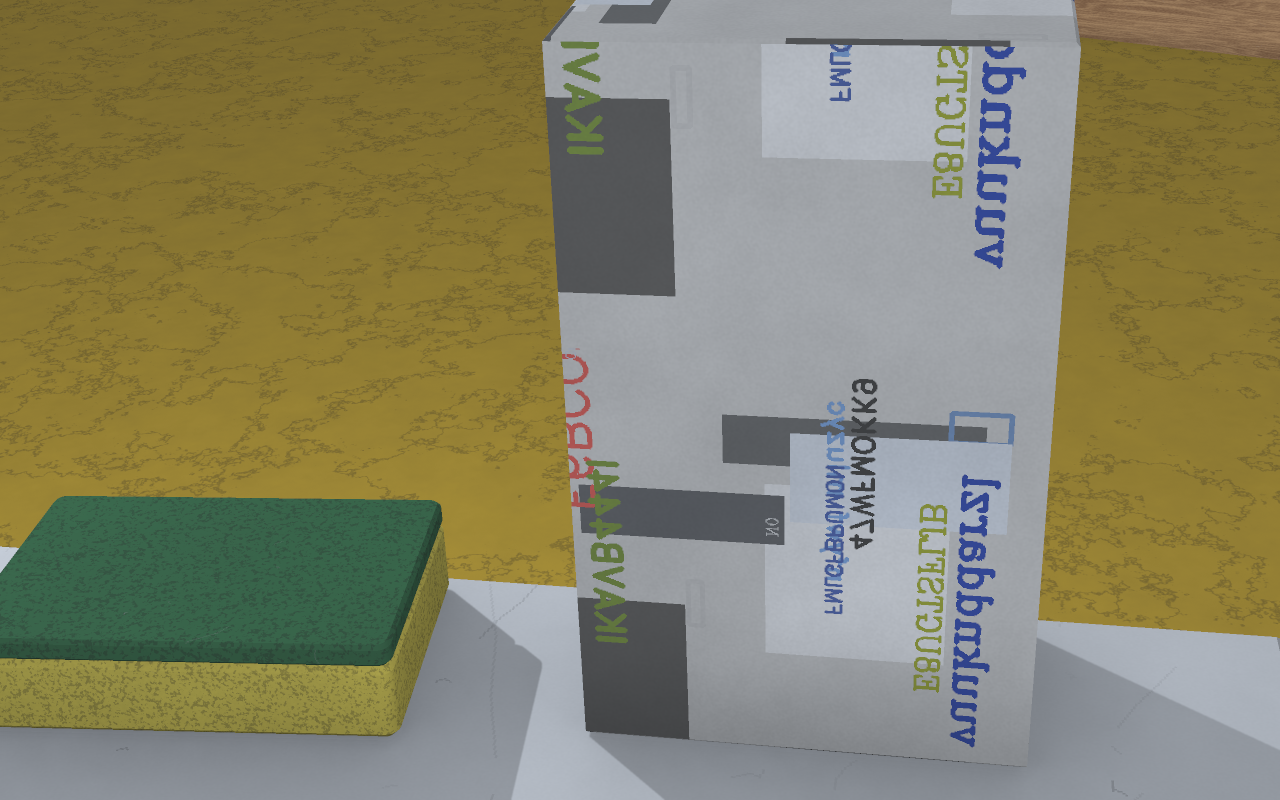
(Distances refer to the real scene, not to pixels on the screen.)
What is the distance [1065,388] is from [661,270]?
6.188 ft

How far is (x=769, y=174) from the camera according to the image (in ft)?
1.174

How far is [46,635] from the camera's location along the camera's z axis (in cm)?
42.8

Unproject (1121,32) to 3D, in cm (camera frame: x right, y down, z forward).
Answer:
(95.0, -72.5, 351.7)

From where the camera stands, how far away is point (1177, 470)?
6.544 feet

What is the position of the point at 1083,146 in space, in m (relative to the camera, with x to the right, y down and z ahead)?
(0.741, -0.423, 2.979)

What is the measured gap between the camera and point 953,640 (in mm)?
400

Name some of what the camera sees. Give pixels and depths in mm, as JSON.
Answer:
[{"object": "box", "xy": [811, 362], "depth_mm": 375}]

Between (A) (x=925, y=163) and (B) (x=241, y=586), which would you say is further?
(B) (x=241, y=586)

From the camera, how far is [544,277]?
100.85 inches

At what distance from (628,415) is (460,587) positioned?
0.401ft

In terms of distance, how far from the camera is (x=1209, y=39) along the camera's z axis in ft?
11.257

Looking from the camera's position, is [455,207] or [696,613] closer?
[696,613]

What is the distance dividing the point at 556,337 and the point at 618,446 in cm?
198.8

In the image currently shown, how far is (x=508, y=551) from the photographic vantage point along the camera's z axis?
1894 millimetres

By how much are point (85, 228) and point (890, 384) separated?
2.620 metres

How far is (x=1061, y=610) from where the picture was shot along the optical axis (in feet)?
5.759

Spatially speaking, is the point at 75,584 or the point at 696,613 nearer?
the point at 696,613
